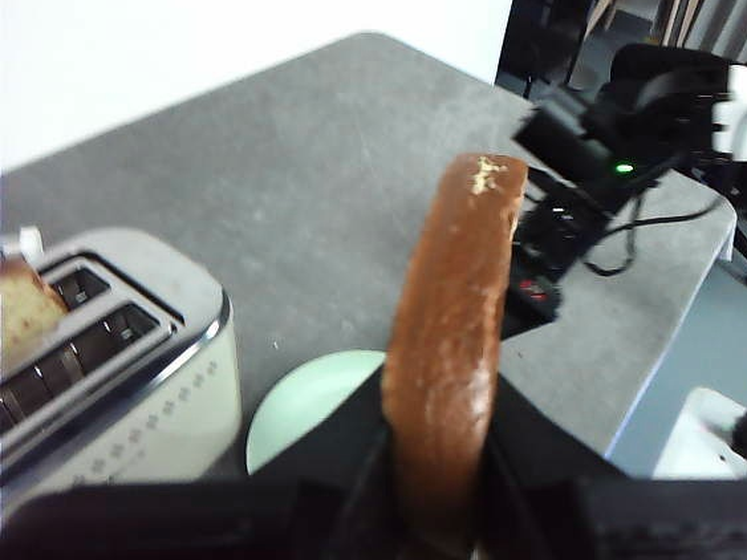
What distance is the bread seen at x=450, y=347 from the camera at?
approximately 8.4 centimeters
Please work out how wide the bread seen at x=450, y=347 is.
approximately 1.7 centimeters
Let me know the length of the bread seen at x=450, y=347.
approximately 6.3 centimeters
